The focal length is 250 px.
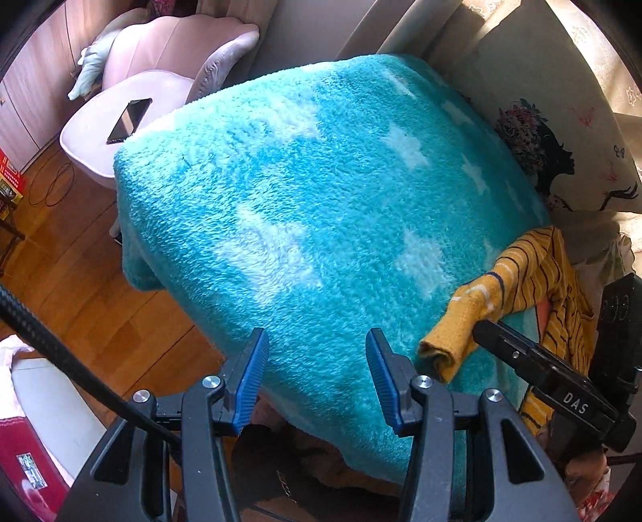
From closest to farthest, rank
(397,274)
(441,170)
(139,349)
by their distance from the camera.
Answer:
(397,274)
(441,170)
(139,349)

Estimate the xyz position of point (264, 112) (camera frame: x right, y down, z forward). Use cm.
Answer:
(-3.9, -11.2, 14.6)

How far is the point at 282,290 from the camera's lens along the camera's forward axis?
0.425ft

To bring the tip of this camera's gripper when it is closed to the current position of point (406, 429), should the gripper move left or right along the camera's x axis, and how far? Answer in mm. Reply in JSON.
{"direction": "right", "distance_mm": 28}

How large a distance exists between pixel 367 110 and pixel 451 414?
0.229 meters

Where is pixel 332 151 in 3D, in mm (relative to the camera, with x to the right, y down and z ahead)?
(10, -85, 162)

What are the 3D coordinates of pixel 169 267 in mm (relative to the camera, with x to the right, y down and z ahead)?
(-83, -2, 119)

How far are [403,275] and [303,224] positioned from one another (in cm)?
7.5

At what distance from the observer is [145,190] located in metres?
0.113

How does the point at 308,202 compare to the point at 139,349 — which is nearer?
the point at 308,202

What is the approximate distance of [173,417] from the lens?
2.36 inches

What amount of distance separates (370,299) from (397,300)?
22mm

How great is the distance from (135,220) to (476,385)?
11.28 inches

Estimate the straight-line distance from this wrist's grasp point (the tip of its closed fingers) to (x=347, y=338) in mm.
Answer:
18

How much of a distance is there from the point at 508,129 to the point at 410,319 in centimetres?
36.3

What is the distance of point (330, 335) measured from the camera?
13.3 cm

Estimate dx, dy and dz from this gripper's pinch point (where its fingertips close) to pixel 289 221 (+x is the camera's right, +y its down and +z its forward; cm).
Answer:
(-1.6, -6.3, 0.9)

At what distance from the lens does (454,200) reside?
204mm

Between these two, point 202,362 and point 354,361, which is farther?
point 202,362

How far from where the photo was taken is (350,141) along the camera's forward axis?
171mm

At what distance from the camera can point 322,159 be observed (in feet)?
0.519

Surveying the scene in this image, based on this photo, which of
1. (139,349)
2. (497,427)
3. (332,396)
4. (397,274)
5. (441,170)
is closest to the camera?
(497,427)

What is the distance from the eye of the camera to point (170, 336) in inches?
27.06

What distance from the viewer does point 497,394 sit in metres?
0.062

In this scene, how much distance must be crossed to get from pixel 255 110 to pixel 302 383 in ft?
0.590

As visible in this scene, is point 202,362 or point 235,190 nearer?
point 235,190

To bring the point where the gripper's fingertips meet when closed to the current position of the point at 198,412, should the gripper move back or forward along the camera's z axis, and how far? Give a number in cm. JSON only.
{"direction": "back", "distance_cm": 7.2}
